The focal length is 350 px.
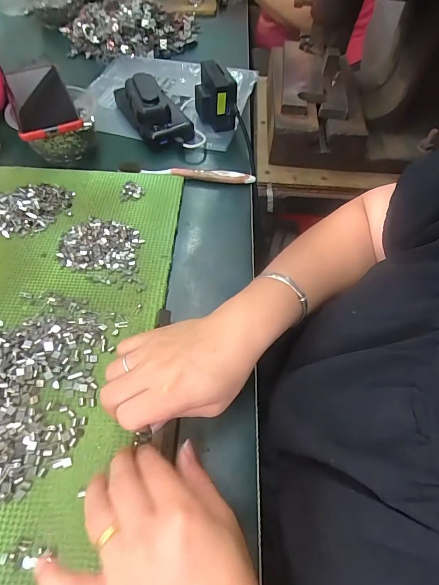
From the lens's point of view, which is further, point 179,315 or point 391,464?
point 179,315

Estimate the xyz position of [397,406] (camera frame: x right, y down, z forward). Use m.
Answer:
(0.093, 0.060, 0.181)

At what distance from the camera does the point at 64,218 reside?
416 mm

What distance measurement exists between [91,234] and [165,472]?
27.0 cm

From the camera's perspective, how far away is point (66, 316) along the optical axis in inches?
13.36

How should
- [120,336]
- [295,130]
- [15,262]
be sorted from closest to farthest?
[120,336] < [15,262] < [295,130]

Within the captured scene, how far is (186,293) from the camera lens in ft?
1.209

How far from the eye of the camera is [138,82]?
20.73 inches

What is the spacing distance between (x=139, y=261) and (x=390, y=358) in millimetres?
271

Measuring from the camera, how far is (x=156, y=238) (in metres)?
0.402

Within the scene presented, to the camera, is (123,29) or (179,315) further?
(123,29)

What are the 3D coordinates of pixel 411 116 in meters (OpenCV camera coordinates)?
(0.280, -0.257, 0.504)

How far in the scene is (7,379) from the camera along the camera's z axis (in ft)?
0.974

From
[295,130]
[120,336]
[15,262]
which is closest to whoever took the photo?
[120,336]

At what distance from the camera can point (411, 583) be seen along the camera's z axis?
14.5 centimetres

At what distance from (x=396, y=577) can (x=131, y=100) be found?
60.5 cm

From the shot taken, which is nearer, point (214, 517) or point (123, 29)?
point (214, 517)

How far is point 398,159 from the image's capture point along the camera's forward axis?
500 mm

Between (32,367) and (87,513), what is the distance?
0.145 metres

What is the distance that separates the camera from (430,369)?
183 mm

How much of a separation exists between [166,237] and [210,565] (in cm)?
30.8

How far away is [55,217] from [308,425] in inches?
14.56

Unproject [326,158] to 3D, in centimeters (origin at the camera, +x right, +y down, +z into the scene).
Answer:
(15.4, -19.3, 49.7)
